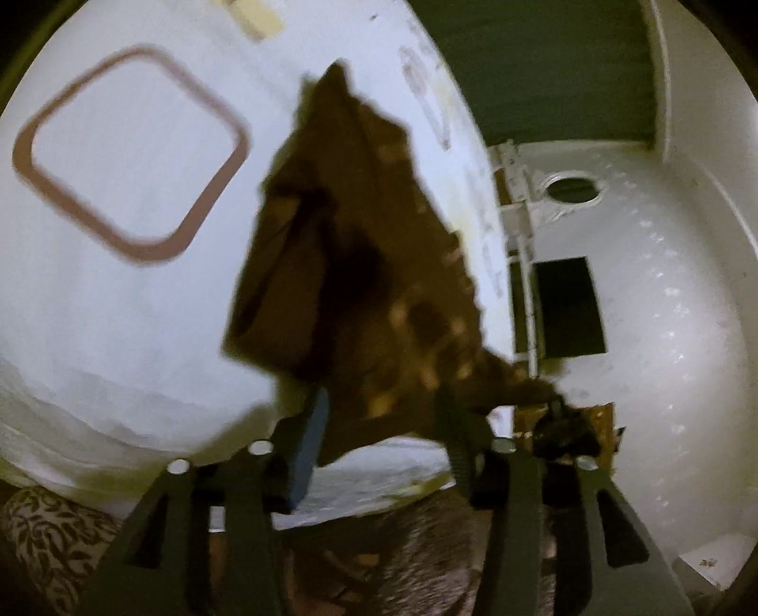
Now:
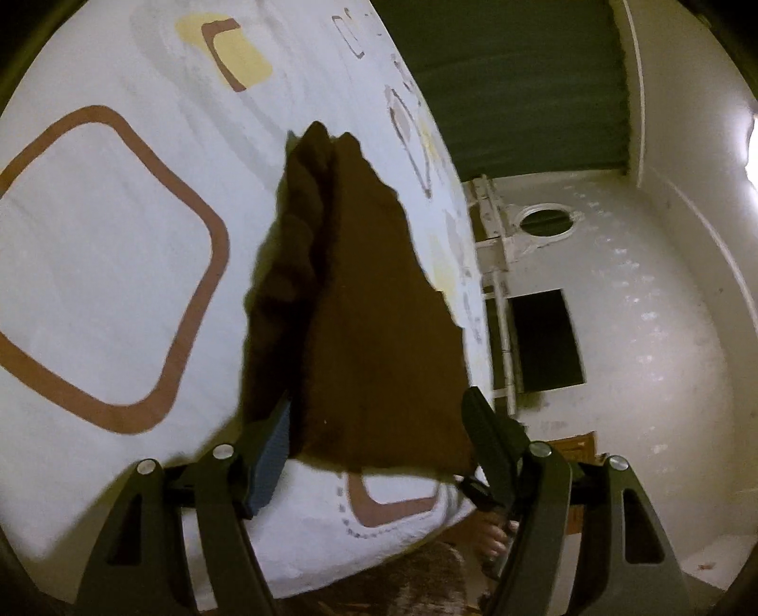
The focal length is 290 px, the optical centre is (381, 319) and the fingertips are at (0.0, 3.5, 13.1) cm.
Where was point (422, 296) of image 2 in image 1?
[437, 234]
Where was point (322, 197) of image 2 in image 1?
[338, 122]
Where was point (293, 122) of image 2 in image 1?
[310, 64]
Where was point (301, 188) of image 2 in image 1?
[318, 112]
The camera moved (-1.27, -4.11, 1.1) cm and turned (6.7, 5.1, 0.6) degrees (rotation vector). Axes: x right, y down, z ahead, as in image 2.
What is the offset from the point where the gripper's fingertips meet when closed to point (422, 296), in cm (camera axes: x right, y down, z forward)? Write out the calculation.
Same point in image 1: (437, 234)
Lens distortion: too large to triangulate
Estimated depth ≈ 31.4 cm
Right of the camera = (x − centre x) × depth / focal length = (422 − 381) × 31.4 / 290 = 4.4 cm
Down from the camera = (y − centre y) × depth / focal length = (296 − 319) × 31.4 / 290 = -2.5 cm
Offset = (right, down, depth) − fingertips = (4.4, -2.5, 31.4) − (0.0, 3.5, 13.1) = (4.4, -6.0, 18.3) cm
If I closed now, would that point be between the fingertips? no
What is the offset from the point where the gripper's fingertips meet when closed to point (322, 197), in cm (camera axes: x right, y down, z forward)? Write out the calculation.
Same point in image 1: (338, 122)
Lens distortion: too large to triangulate
Estimated depth ≈ 15.7 cm
Right of the camera ≈ -3.5 cm
Down from the camera ≈ -7.1 cm
Offset = (right, down, depth) − fingertips = (-3.5, -7.1, 15.7) − (0.0, 3.5, 13.1) = (-3.5, -10.6, 2.6) cm
If I closed now, would that point be between the fingertips? no
